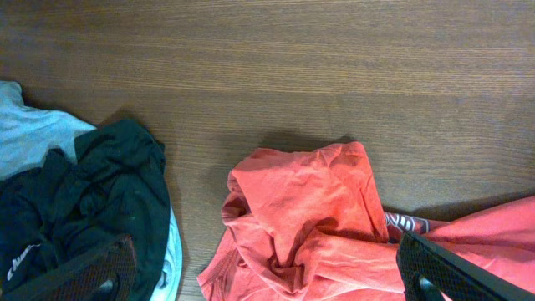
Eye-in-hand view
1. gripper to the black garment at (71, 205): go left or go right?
The black garment? left.
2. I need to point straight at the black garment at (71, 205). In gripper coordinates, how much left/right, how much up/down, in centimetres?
Shift 23.6 cm to the left and 12.8 cm down.
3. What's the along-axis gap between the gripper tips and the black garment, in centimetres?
18.9 cm along the approach axis.
